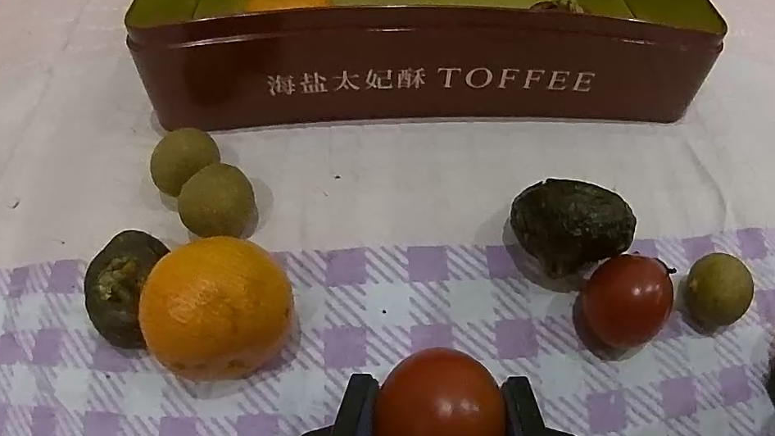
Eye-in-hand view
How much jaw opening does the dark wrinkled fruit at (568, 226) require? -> Just about 34 mm.
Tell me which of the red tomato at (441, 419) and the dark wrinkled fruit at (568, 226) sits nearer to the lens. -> The red tomato is the nearer one.
